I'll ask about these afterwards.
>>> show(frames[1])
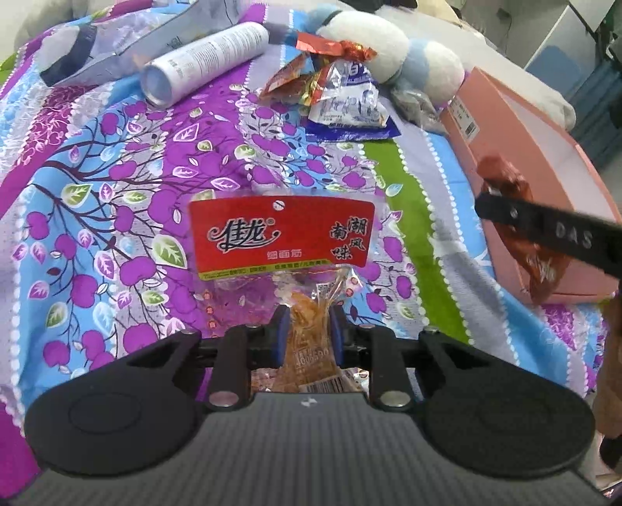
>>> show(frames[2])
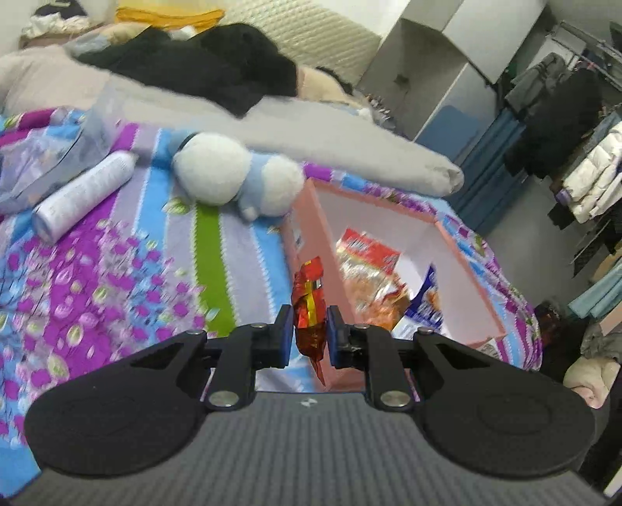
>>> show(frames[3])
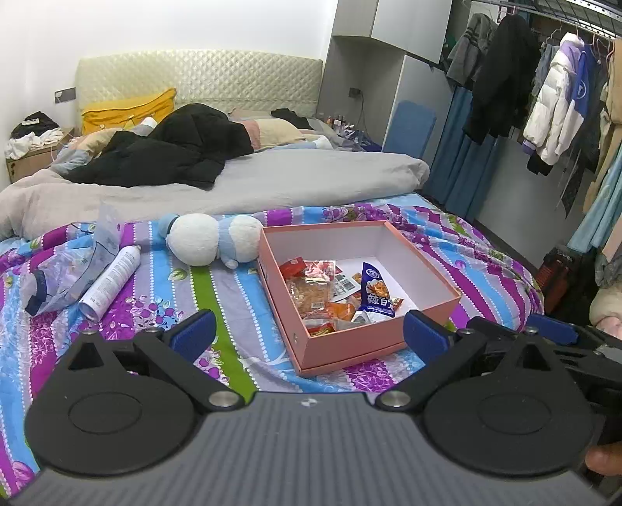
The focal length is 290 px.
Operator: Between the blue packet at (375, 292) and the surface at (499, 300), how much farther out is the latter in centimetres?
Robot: about 16.1 cm
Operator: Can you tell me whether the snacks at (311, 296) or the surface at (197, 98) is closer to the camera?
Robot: the snacks at (311, 296)
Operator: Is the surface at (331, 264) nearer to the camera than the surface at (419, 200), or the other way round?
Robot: the surface at (331, 264)
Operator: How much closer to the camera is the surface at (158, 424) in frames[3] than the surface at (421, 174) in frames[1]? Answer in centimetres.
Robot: 27.0 cm
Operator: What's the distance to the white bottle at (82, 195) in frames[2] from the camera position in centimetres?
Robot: about 31.8 cm
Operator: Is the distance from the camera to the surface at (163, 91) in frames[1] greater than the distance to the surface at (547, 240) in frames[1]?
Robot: yes
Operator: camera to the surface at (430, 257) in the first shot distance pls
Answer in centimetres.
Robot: about 25.6 cm
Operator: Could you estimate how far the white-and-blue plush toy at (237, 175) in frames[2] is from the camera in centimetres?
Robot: about 46.2 cm
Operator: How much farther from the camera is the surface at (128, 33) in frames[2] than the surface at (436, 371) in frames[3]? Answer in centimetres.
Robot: 57.7 cm
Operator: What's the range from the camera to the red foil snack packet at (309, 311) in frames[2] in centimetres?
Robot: about 14.3 cm
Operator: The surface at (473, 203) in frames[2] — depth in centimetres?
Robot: about 230.9 cm
